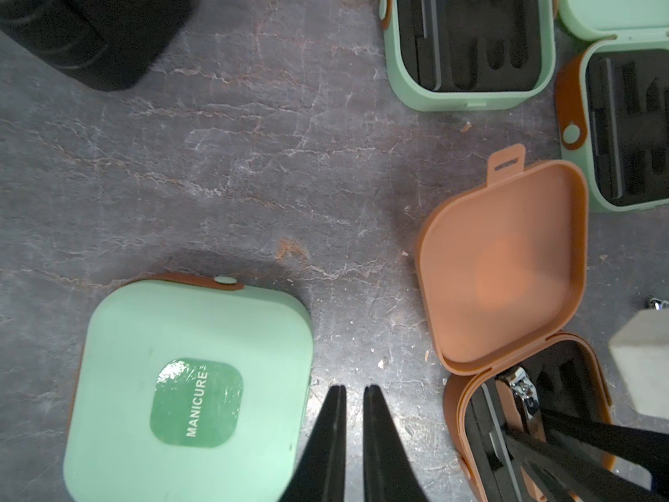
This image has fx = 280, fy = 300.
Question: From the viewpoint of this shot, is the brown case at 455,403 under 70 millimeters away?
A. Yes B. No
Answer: B.

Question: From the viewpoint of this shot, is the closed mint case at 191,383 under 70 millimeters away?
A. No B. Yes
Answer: A.

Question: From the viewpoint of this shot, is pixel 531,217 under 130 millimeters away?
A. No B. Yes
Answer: A.

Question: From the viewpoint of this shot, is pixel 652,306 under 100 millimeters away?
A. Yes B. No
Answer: B.

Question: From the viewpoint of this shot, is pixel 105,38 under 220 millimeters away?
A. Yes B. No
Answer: A.

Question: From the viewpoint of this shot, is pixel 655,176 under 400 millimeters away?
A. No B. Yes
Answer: B.

